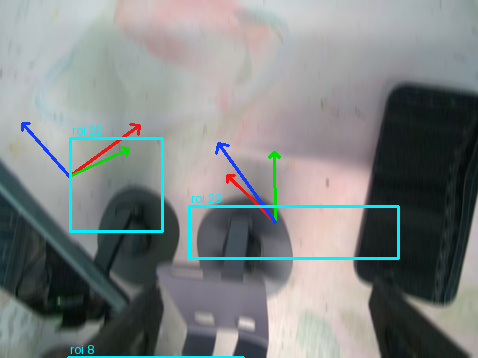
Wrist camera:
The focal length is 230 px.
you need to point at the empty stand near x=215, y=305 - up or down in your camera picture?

down

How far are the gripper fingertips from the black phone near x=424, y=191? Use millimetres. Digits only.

152

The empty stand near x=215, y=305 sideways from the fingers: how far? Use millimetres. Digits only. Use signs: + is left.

+26

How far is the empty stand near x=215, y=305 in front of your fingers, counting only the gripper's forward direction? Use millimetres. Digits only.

27

